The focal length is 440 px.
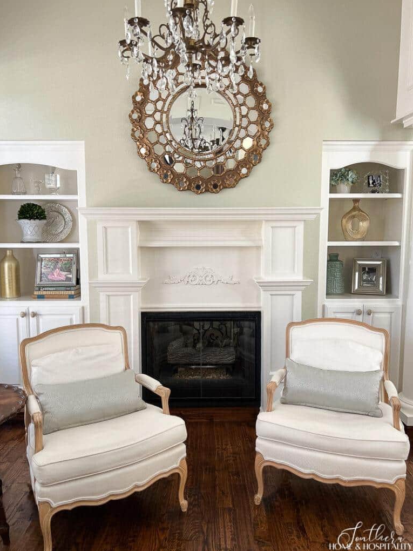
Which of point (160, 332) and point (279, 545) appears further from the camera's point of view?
point (160, 332)

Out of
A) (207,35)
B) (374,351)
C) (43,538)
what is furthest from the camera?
(207,35)

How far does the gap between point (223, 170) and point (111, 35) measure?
4.16 feet

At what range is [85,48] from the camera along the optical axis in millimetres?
3242

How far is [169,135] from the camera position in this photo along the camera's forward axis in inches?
131

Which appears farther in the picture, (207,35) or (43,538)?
(207,35)

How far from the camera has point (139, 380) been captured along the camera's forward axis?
2.71 m

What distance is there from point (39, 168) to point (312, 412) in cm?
285

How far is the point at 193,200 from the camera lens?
3375 mm

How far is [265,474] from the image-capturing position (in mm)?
2737

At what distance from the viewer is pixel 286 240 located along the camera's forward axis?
329 cm

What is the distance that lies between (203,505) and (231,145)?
2414 millimetres

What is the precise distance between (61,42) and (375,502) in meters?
3.65

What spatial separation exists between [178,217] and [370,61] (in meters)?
1.84

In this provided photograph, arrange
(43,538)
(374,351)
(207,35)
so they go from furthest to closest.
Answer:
1. (207,35)
2. (374,351)
3. (43,538)

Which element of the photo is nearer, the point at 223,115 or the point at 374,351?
the point at 374,351

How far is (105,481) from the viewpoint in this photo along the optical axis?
6.96 feet

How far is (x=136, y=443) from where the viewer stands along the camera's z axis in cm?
218

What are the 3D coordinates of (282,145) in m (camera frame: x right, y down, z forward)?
(0.57, -0.98, 3.35)

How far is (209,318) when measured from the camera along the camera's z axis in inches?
138

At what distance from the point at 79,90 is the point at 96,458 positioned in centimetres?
256

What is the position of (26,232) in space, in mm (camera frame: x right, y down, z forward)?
(-1417, -337, 3480)

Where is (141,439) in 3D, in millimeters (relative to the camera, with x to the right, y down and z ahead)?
(-325, 814, 2201)
